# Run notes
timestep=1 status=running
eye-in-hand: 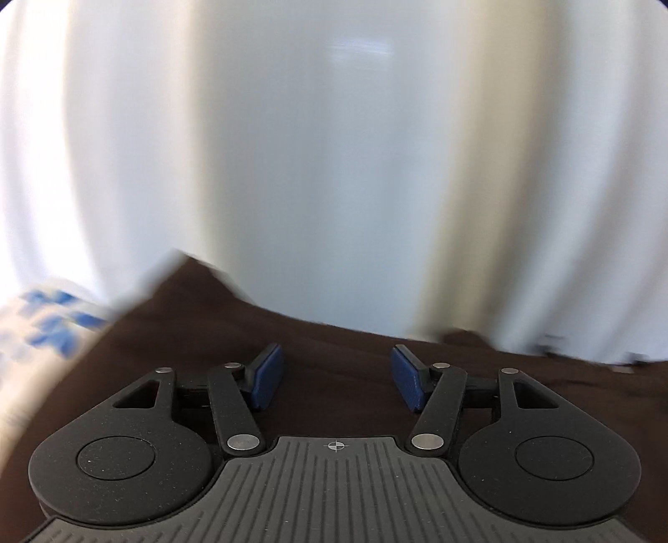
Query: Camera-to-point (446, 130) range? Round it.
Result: About 19 cm.
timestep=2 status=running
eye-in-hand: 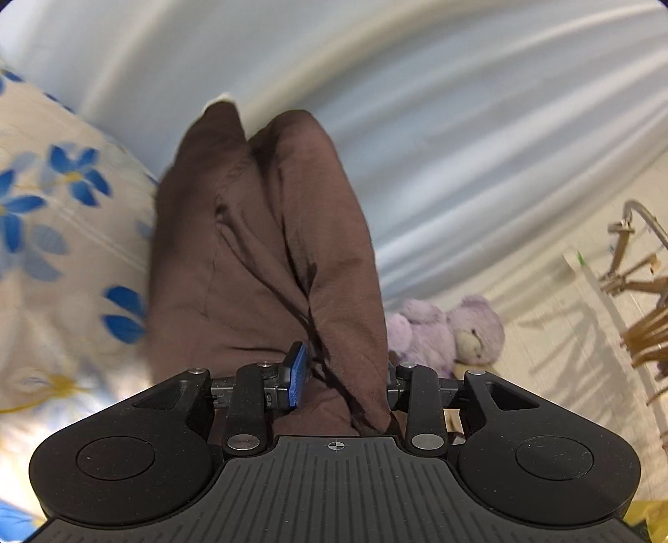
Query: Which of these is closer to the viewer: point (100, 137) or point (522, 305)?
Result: Point (100, 137).
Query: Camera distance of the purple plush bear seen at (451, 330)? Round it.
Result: About 73 cm.
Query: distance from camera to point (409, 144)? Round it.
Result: About 53 cm.
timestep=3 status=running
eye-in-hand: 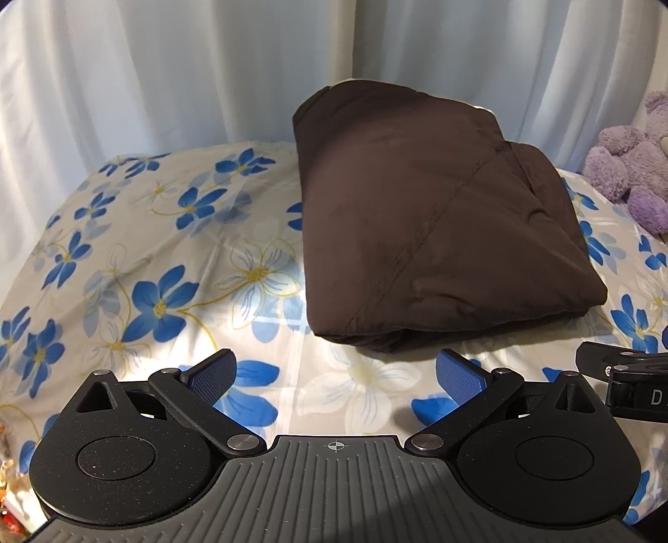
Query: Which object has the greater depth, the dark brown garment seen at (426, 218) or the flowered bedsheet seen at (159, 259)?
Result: The flowered bedsheet.
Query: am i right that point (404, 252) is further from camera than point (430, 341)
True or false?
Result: False.
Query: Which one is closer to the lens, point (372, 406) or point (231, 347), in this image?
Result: Point (372, 406).
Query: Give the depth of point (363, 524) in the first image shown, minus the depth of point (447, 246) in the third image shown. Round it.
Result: -18 cm.
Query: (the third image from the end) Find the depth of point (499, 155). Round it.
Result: About 18 cm.
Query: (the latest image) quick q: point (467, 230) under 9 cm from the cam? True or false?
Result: False.
